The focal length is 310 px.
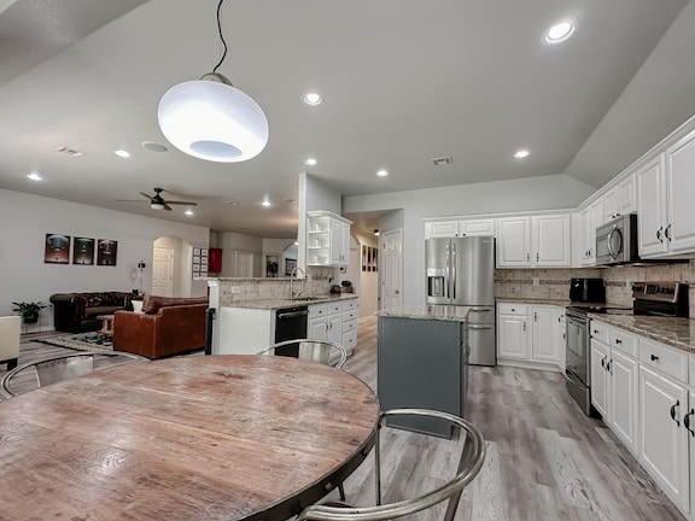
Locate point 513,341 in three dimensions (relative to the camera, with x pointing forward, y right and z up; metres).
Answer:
(4.40, 2.29, -1.14)

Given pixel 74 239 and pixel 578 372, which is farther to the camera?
pixel 74 239

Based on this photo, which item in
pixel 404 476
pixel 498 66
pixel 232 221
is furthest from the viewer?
pixel 232 221

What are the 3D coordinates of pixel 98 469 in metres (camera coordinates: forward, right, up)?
(0.69, -0.57, -0.48)

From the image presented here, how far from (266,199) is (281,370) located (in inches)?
221

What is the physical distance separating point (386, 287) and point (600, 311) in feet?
12.3

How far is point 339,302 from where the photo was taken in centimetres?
467

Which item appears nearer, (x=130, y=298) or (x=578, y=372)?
(x=578, y=372)

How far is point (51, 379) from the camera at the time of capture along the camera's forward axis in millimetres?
1495

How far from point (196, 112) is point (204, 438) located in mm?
1225

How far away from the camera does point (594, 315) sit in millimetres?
2707

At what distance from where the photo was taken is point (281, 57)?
230 centimetres

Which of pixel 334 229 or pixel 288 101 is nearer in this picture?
pixel 288 101

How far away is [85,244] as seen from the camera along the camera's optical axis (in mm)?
7104

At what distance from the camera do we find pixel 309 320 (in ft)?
12.6

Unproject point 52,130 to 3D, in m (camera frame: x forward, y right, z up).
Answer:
(3.48, -3.35, 1.47)

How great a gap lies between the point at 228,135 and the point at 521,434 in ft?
9.57

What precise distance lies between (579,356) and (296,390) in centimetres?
298

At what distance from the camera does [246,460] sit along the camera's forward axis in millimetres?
749

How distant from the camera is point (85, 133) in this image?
3.56 meters

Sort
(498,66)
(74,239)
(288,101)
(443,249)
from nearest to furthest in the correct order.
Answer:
(498,66), (288,101), (443,249), (74,239)

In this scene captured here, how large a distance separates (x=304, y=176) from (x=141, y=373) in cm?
398

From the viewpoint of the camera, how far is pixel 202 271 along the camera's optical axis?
1014 cm
